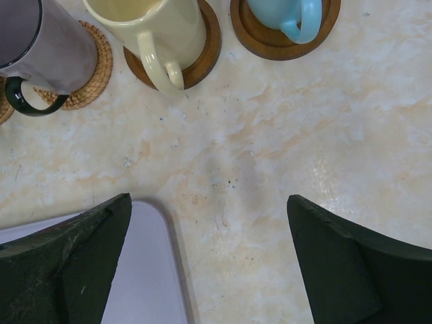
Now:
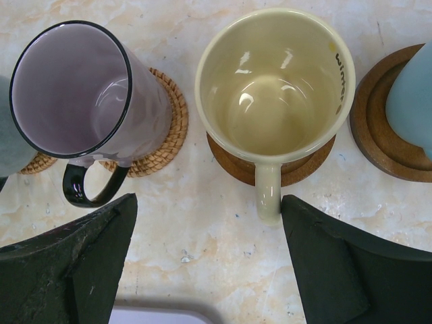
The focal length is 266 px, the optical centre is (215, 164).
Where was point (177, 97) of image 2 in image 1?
[100, 37]
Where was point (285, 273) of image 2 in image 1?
[205, 154]
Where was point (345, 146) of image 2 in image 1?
[232, 46]
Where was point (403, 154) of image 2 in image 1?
[272, 39]
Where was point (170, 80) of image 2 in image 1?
[92, 26]
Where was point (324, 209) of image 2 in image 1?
[225, 97]
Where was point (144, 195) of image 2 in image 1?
[87, 121]
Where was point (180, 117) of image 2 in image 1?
[105, 52]
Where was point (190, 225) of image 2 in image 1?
[126, 135]
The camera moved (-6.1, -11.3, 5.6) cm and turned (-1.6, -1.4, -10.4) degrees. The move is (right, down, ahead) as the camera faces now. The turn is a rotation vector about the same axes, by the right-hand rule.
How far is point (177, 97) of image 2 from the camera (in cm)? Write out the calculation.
Same point in image 1: (100, 37)
Lens distortion: small
With the camera's turn undone = (100, 37) rotated by (1.6, 1.4, 10.4) degrees = (131, 11)
Disparity in y = 11 − 97 = -86 px
Pixels from centre = 11 − 164 = -153 px
Depth = (focal length × move down − pixels from centre × move ahead) ÷ disparity = (266 × (-11.3) − (-153) × 5.6) ÷ (-86) = (-3005.8 − (-856.8)) ÷ (-86) = -2149 ÷ (-86) = 25.0 cm
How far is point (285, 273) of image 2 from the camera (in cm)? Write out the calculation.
Same point in image 1: (205, 154)
Lens distortion: small
With the camera's turn undone = (205, 154) rotated by (1.6, 1.4, 10.4) degrees = (214, 146)
Disparity in y = 146 − 273 = -127 px
Pixels from centre = 146 − 164 = -18 px
Depth = (focal length × move down − pixels from centre × move ahead) ÷ disparity = (266 × (-11.3) − (-18) × 5.6) ÷ (-127) = (-3005.8 − (-100.8)) ÷ (-127) = -2905 ÷ (-127) = 22.9 cm
